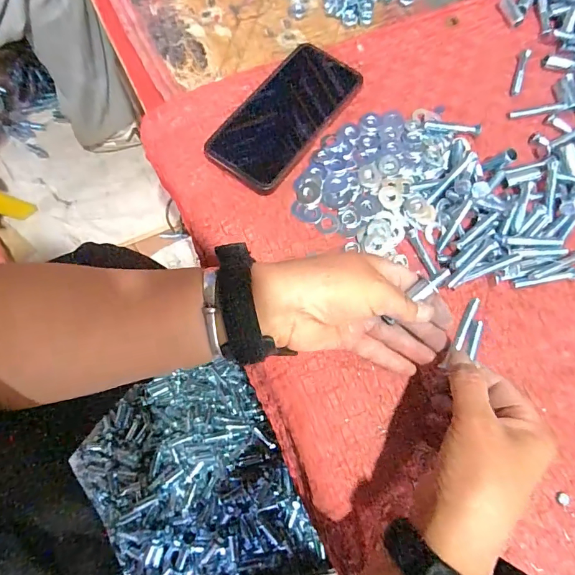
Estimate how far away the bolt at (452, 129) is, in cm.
40.4
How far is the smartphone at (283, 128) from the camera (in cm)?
40.0
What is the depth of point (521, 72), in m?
0.426
